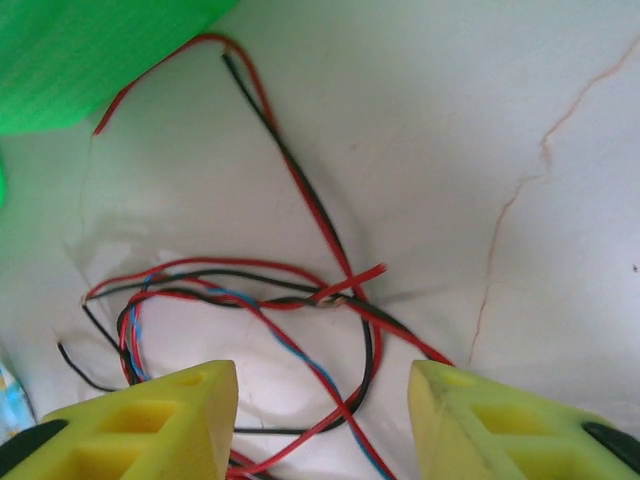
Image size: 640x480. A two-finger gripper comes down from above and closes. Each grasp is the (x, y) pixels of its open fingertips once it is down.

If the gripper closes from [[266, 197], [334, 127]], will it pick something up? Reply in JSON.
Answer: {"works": true}

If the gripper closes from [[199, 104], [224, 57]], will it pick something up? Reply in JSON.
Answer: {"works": false, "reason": "misses"}

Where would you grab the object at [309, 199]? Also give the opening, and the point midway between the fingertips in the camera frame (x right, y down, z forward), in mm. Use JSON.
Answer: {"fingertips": [[301, 217], [337, 171]], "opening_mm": 27, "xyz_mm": [0, -20, 172]}

